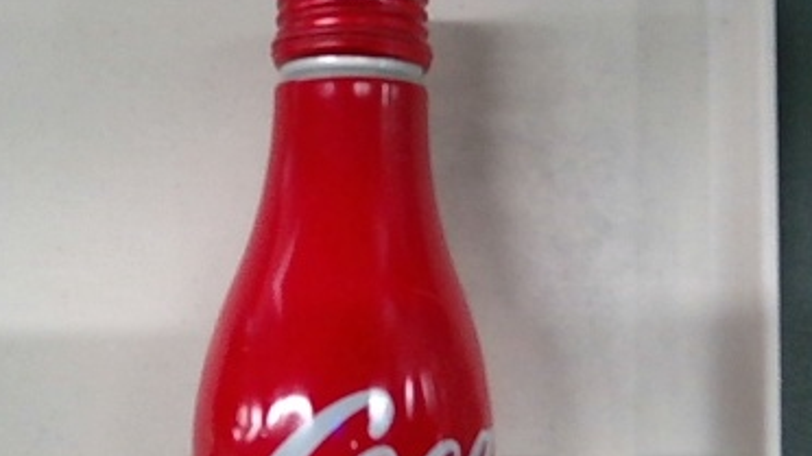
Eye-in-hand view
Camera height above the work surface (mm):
179
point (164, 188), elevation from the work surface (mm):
0
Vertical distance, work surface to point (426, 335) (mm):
38
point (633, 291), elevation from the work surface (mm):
0
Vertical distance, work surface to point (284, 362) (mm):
43
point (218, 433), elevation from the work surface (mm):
39
